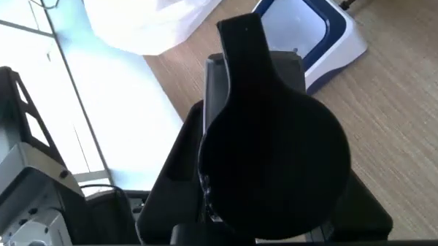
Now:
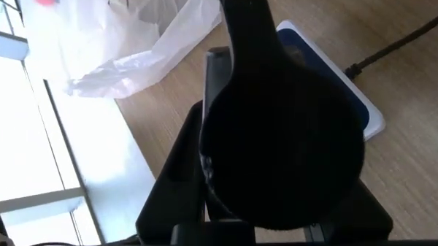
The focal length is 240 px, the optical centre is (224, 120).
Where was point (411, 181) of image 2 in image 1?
[388, 89]
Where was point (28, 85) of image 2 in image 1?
[53, 76]
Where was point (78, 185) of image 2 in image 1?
[102, 168]
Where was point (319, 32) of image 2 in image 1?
out of view
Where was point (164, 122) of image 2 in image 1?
[190, 73]
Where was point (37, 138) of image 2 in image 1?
[63, 124]
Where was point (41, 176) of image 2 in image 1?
[69, 159]
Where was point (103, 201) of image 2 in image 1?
[125, 181]
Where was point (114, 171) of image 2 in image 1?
[135, 153]
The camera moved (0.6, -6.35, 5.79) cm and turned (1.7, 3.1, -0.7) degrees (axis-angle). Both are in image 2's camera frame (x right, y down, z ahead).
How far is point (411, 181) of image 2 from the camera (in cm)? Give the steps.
In image 1: (388, 89)
Lens distortion: small
Without the rotation = (388, 89) rotated by (-1.7, -3.1, 0.7) degrees = (369, 99)
Disparity in y = 99 − 181 = -82 px
Pixels from centre = 99 − 120 = -21 px
Depth = (focal length × move down − pixels from centre × move ahead) ÷ disparity = (240 × (-6.35) − (-21) × 5.79) ÷ (-82) = (-1524 − (-121.59)) ÷ (-82) = -1402.41 ÷ (-82) = 17.1 cm
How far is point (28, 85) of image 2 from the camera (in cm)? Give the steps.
In image 1: (53, 76)
Lens distortion: small
Without the rotation = (53, 76) rotated by (-1.7, -3.1, 0.7) degrees = (34, 79)
Disparity in x = 34 − 28 = 6 px, too small to triangulate
Depth by eye ≈ 193.2 cm
